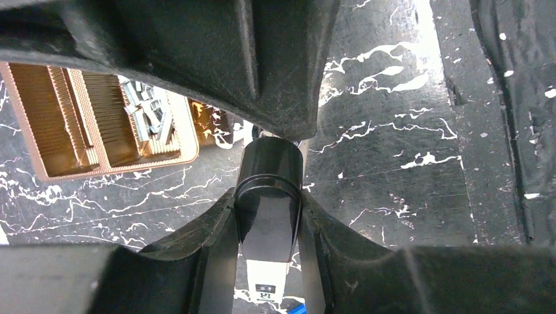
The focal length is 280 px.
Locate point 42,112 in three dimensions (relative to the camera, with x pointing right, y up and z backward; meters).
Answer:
(-0.282, 0.057, -0.343)

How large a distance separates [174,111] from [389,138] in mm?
189

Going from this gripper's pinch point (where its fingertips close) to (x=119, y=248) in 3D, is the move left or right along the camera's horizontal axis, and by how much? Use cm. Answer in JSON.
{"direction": "left", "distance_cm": 1.6}

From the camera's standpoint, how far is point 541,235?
0.222 m

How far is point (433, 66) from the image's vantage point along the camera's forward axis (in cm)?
21.7

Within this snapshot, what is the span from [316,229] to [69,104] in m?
0.394

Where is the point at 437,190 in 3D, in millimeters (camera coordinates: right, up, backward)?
(139, -26, -237)

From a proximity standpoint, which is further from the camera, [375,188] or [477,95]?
[375,188]

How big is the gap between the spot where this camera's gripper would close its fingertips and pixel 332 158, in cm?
12.7

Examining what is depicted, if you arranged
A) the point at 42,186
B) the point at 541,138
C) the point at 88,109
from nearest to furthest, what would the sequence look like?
the point at 541,138 < the point at 88,109 < the point at 42,186

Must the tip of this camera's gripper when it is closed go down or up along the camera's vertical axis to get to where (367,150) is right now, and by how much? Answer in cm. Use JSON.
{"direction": "up", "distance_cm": 2.6}

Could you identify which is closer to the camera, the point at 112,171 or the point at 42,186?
the point at 112,171

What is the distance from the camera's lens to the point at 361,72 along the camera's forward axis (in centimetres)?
23.6

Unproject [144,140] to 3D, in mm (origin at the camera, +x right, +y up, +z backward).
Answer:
(-146, 21, -323)

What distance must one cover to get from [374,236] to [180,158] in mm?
195

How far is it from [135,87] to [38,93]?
0.141 metres

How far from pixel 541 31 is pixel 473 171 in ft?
0.349

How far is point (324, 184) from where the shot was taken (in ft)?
0.885

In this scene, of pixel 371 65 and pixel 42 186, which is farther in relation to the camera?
pixel 42 186

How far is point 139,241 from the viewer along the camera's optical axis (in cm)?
38.0

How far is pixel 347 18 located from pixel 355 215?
0.173m

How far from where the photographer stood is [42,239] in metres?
0.462

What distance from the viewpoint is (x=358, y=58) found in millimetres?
234

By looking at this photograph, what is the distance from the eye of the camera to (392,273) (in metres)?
0.032

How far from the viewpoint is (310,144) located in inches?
10.49

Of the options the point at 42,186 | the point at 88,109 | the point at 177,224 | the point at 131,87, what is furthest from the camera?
the point at 42,186

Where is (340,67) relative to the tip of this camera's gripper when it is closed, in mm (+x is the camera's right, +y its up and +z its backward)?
(60, 96, -91)
